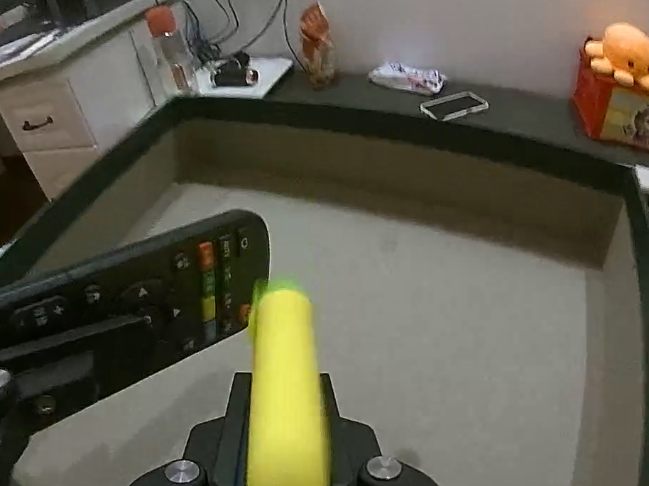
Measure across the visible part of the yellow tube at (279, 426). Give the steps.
Physical span ≈ 1.8 cm
Edge pixels: (247, 425), (329, 428)
Span in the image = √((329 − 247)² + (428 − 425)²) = 82 px
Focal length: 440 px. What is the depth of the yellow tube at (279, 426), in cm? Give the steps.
Distance = focal length × physical span / span in the image = 440 × 1.8 / 82 = 9.7 cm
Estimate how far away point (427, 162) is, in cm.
21.3
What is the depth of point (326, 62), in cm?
102.9
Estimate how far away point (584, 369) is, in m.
0.152
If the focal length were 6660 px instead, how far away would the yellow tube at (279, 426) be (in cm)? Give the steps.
Distance = focal length × physical span / span in the image = 6660 × 1.8 / 82 = 146.2 cm
